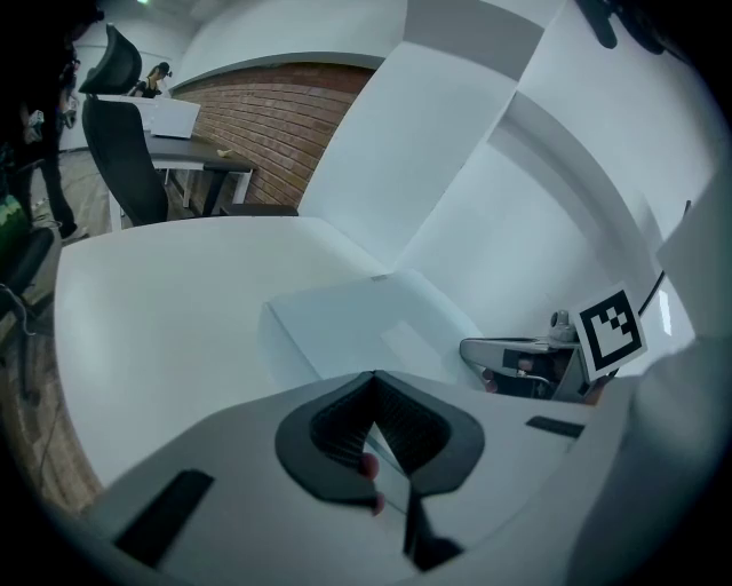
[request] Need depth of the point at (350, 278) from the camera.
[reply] 35.1 cm.
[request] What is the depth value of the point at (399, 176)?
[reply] 42.8 cm.
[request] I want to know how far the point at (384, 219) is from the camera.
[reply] 48.1 cm.
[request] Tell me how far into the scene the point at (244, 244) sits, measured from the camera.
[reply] 24.3 cm.
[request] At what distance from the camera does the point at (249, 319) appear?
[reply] 16.5 cm.
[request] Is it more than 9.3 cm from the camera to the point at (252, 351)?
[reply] Yep.
